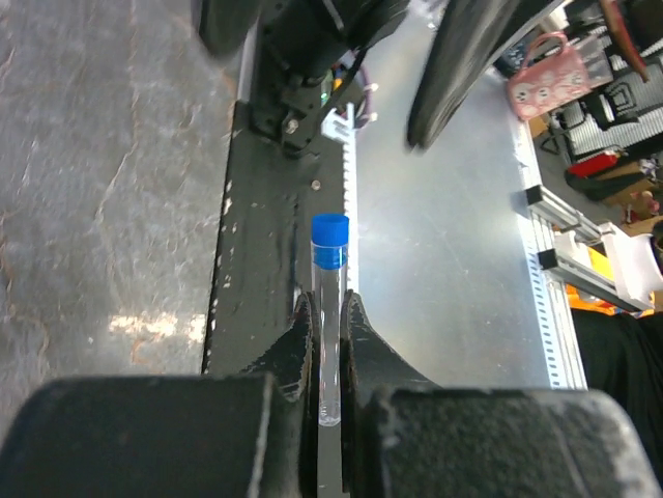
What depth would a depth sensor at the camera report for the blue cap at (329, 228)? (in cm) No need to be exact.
13 cm.
